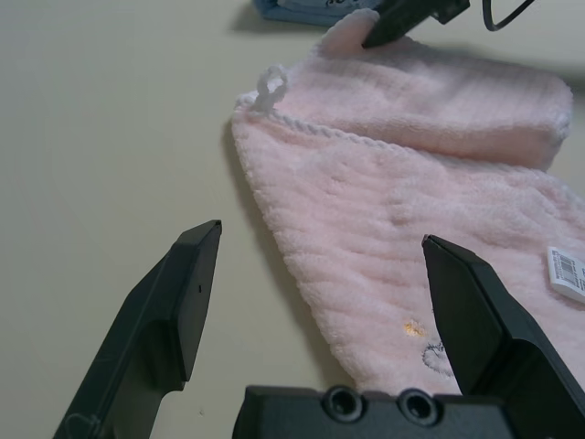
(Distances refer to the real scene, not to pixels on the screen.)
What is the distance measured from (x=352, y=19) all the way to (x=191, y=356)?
372 millimetres

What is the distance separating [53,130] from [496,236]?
1.139 feet

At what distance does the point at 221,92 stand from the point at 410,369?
0.926 feet

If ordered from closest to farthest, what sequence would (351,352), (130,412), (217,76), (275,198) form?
(130,412)
(351,352)
(275,198)
(217,76)

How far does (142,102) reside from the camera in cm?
32.7

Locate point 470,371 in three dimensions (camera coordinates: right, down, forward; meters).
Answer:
(0.046, 0.038, 0.092)

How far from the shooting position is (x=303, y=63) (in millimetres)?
362

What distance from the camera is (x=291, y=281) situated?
0.210 meters

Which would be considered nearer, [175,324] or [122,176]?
[175,324]

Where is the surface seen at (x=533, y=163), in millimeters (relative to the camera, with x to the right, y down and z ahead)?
(186, -45, 277)

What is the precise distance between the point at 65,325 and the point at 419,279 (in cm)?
19.4

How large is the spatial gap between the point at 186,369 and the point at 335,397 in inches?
1.76

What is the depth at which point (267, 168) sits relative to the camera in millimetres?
255

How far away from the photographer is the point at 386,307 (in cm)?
18.9

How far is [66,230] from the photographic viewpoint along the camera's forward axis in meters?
0.233

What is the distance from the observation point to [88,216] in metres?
0.242

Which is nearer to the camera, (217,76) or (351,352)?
(351,352)

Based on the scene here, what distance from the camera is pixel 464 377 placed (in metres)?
0.095

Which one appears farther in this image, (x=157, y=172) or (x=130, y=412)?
(x=157, y=172)

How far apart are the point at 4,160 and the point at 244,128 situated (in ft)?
0.611

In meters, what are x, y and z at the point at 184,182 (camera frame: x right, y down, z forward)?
(-0.079, -0.028, 0.262)

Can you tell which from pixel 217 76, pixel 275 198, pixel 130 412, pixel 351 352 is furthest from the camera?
pixel 217 76

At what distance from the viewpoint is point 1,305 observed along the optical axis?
200 millimetres
